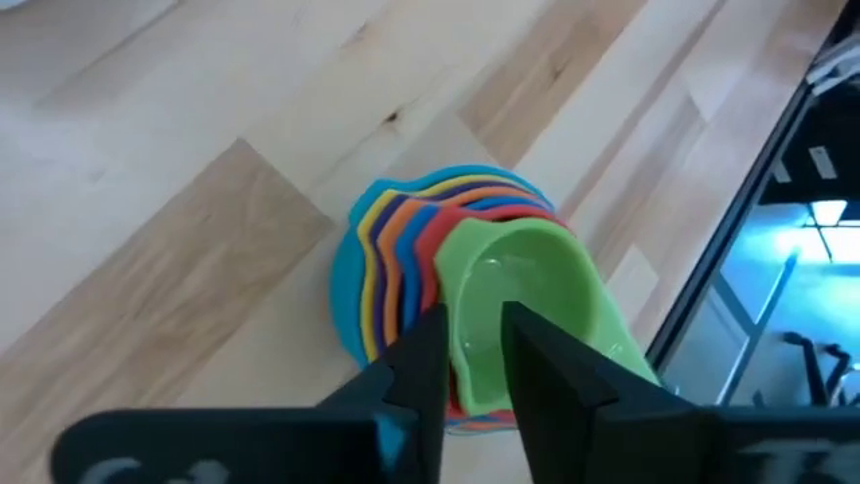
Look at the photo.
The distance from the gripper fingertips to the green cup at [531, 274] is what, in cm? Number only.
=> 3.7
